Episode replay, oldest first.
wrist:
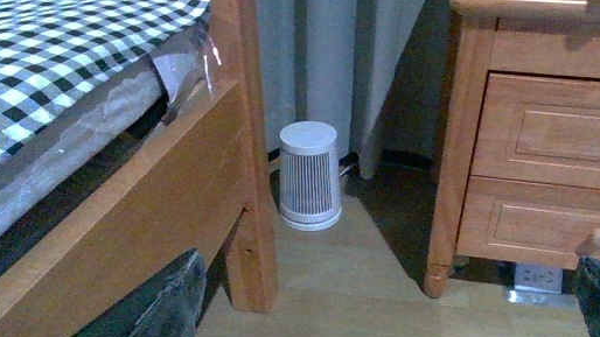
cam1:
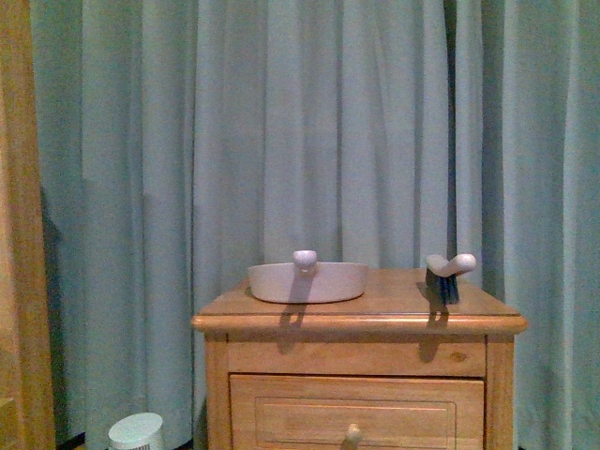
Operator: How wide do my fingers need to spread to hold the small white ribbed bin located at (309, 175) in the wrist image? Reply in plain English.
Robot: I'd put it at 11.8 cm.
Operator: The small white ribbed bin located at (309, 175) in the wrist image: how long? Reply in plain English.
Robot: Estimated 21.5 cm.
